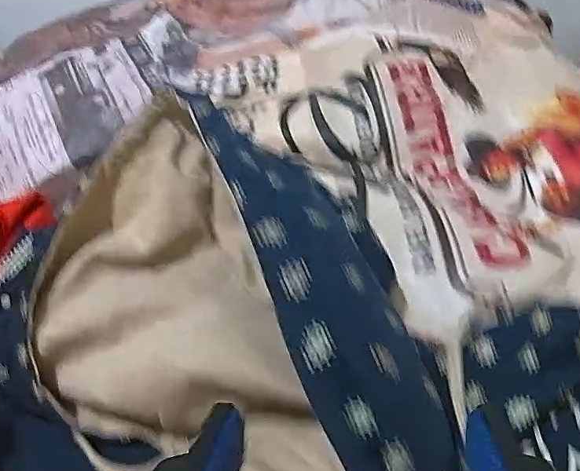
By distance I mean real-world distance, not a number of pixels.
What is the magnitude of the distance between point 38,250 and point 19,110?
263mm

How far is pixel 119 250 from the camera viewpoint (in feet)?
0.84

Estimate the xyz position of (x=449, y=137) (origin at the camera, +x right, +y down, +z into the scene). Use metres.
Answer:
(0.131, -0.085, 0.388)

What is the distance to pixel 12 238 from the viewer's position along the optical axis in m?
0.37

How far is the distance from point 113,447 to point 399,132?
0.31m

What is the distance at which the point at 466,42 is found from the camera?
1.437 feet

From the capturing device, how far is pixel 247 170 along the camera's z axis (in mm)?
207

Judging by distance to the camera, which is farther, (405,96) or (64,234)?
(405,96)

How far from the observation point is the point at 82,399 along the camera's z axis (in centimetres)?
22.2

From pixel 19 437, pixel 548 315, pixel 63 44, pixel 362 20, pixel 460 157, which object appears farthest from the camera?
pixel 63 44

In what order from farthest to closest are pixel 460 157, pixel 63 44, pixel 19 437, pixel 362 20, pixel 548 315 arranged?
pixel 63 44 → pixel 362 20 → pixel 460 157 → pixel 19 437 → pixel 548 315

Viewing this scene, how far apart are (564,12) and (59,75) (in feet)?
4.18

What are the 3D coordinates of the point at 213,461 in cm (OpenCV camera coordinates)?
(-1.6, 4.3, 8.7)

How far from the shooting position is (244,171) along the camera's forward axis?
0.674 ft

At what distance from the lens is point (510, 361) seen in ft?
0.61

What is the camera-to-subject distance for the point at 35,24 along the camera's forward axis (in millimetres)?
1323

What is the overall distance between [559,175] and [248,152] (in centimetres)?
28.0

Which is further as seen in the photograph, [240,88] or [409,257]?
[240,88]

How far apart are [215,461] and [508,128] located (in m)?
0.38

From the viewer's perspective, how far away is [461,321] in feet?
0.83

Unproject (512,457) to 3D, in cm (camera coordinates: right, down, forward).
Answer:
(4.3, 4.3, 8.0)

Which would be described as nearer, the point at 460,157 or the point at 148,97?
the point at 460,157

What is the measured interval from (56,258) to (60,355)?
2.24 inches
